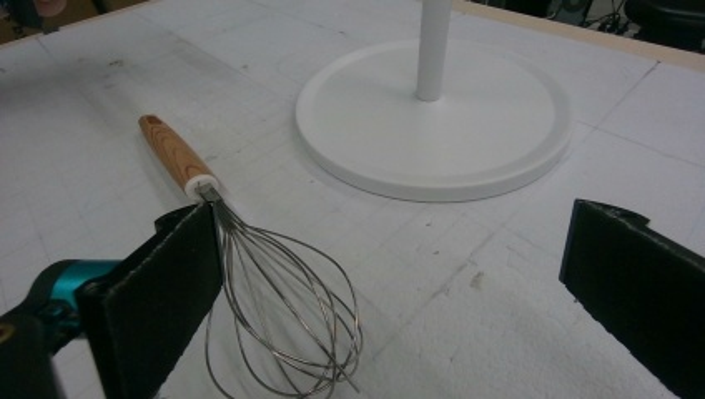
Query: I need the depth offset of the surface at 301,123 relative to the surface at 509,363, please. Measure in mm. Roughly is fine.
Result: 115 mm
Query: The surface at 293,59: more than 300 mm from the lens or not? Return a boolean.
Result: true
Query: Quick one: depth of the surface at 639,175? Measure in mm. Roughly is fine.
Result: 225 mm
Query: Which is the far one, the surface at 534,32 or the surface at 67,213?
Result: the surface at 534,32
Query: How far away does the surface at 338,238 sit from the point where this was shot? Measure in mm. Roughly is fine.
Result: 205 mm
Query: How far from the surface at 509,363 is the surface at 67,213? Measure in mm. Roughly is fine.
Result: 274 mm
